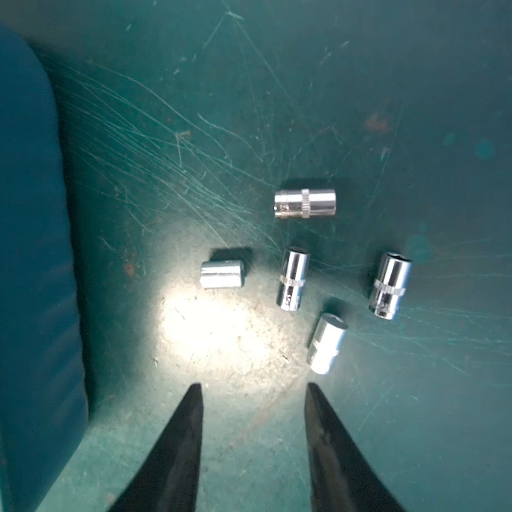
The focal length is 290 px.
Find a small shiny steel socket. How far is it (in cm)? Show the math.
Location: (393, 271)
Opposite edges: (380, 317), (399, 254)
Span in pixels = sqrt((399 - 380)^2 + (317 - 254)^2) = 66 px
True span: about 2.7 cm
Distance = focal length * true span / span in pixels = 290 * 2.7 / 66 = 11.9 cm
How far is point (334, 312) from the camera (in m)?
0.141
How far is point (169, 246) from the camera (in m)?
0.146
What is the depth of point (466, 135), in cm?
12.0
